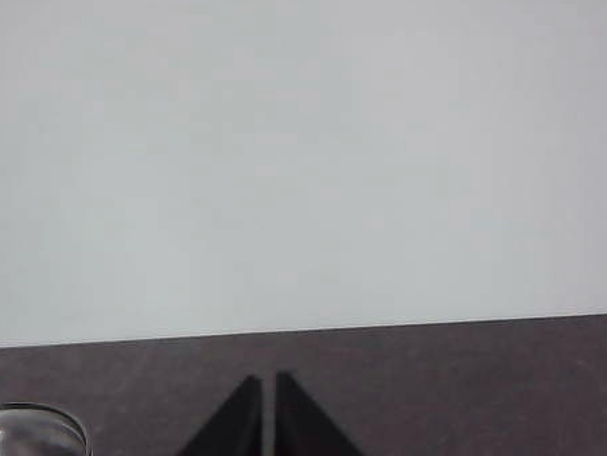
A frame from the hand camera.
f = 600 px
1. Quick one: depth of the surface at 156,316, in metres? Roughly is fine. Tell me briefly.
Roughly 0.81 m.
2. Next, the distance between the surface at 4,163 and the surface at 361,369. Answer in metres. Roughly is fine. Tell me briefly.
About 0.51 m, straight-line.
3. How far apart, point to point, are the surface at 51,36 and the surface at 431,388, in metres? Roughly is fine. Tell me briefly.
They're about 0.58 m apart.
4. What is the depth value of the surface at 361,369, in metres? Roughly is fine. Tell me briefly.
It's roughly 0.70 m from the lens.
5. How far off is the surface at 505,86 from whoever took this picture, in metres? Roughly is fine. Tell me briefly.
0.70 m or so.
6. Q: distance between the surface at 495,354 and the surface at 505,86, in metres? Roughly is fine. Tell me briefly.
It comes to 0.30 m.
